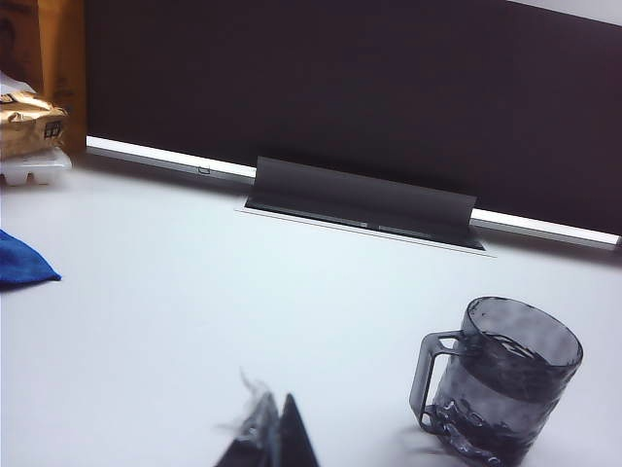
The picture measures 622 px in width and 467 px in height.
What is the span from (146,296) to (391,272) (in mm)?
287

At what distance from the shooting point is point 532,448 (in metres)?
0.333

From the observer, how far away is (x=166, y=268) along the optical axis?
0.463m

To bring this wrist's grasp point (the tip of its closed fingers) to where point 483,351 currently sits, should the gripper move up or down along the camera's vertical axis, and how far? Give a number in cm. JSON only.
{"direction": "down", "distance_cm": 3.7}

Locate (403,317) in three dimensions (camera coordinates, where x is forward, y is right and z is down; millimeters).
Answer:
(462, 89, 87)

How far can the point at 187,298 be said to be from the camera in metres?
0.423

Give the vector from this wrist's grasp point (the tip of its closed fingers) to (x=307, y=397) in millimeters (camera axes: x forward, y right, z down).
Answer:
(242, 0, 86)

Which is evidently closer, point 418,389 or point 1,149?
point 418,389

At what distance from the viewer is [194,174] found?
2.414 ft

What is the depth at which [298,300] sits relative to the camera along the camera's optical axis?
0.456 meters

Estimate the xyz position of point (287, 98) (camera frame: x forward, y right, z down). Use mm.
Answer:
(703, -51, -216)

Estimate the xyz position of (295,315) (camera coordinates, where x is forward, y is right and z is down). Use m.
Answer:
(0.429, -0.023, 0.079)

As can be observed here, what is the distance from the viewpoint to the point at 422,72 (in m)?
0.681

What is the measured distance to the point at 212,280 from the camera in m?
0.458

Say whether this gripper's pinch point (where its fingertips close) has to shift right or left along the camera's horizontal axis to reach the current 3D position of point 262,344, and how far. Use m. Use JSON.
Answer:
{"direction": "left", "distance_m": 0.039}

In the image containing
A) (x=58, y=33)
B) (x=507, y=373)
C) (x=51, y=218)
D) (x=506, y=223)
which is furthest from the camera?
(x=506, y=223)

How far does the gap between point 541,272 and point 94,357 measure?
57.7 cm

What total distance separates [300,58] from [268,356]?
0.482 metres

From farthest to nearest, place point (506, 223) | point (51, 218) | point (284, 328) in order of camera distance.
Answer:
1. point (506, 223)
2. point (51, 218)
3. point (284, 328)

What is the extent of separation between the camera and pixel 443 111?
0.705m

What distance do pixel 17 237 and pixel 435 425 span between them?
445 millimetres

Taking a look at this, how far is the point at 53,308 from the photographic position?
37.3 cm

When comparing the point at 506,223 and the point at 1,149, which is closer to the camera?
the point at 1,149

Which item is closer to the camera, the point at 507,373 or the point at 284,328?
the point at 507,373

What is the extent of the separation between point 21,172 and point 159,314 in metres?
0.333

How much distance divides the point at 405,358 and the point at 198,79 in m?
0.531

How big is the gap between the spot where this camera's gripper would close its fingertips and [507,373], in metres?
0.225
